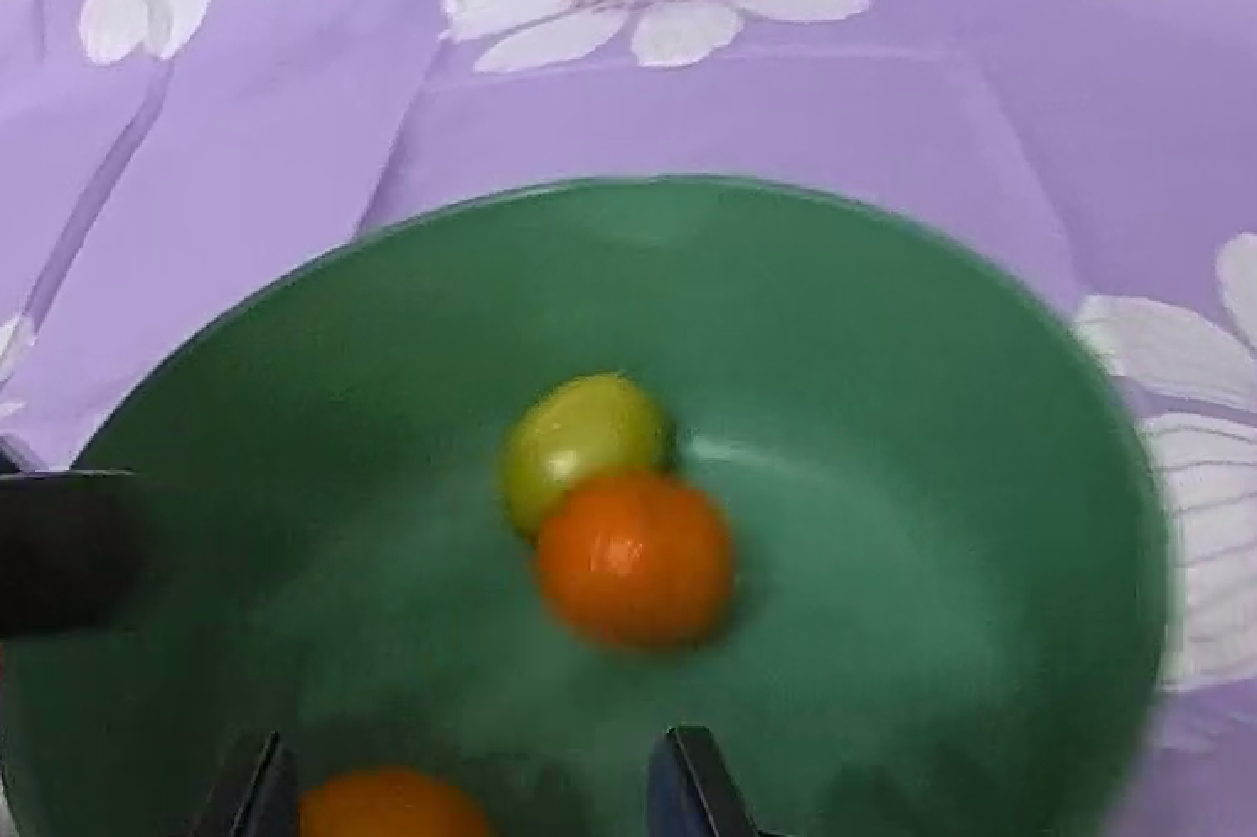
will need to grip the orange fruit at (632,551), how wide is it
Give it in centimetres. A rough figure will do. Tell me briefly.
Width-wise, the orange fruit at (632,551) comes in at 4 centimetres.
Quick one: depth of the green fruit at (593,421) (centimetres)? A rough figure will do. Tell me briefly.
The green fruit at (593,421) sits 25 centimetres from the camera.
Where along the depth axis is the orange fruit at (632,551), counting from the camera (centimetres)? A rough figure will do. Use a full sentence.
The distance from the camera to the orange fruit at (632,551) is 22 centimetres.
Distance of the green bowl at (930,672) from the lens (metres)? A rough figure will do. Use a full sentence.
The green bowl at (930,672) is at a depth of 0.21 metres.
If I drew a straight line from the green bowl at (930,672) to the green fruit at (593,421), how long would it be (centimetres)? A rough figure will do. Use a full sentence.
The distance separating the green bowl at (930,672) and the green fruit at (593,421) is roughly 10 centimetres.
